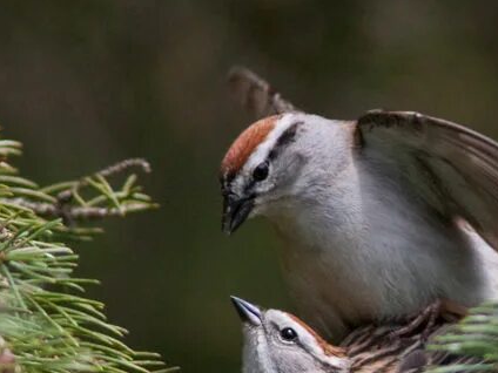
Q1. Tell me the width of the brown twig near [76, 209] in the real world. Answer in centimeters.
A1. 0.3 centimeters

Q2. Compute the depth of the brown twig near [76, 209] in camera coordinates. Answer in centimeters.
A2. 37.6 centimeters

